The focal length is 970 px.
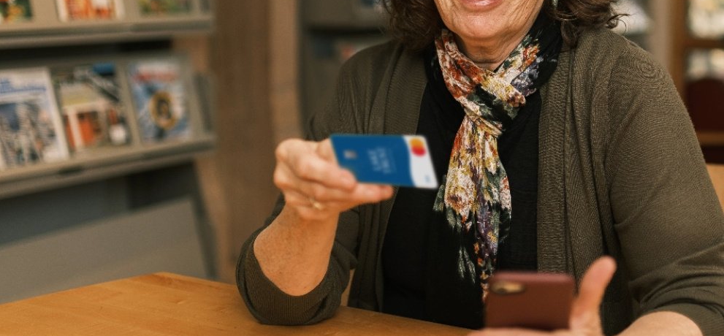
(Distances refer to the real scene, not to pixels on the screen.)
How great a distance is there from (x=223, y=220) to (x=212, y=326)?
220 centimetres

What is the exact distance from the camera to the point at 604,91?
142 centimetres

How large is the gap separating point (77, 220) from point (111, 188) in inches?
7.4

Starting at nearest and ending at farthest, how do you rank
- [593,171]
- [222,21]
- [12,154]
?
[593,171], [12,154], [222,21]

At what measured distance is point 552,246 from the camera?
4.72 feet

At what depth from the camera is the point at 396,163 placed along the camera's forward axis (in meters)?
1.03

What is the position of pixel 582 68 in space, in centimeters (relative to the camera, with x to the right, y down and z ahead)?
(34, -15, 146)

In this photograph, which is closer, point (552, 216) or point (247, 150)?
point (552, 216)

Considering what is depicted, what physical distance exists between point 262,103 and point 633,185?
247cm

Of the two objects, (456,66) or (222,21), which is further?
(222,21)

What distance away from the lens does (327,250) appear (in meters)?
1.35

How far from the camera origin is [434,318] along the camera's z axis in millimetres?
1576

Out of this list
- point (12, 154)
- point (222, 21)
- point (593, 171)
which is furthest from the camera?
point (222, 21)

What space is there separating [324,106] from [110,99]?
1.56 m

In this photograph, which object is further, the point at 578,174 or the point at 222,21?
the point at 222,21

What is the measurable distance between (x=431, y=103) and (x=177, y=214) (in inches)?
75.1

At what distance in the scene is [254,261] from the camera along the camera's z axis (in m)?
1.41

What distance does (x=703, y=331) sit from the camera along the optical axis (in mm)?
1185

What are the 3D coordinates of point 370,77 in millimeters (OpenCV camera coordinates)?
(15, -155, 1659)

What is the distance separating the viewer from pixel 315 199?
45.0 inches

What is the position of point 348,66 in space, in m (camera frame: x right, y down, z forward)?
(-0.02, -0.17, 1.68)

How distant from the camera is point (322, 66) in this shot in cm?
396

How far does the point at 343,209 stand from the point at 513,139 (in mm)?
408
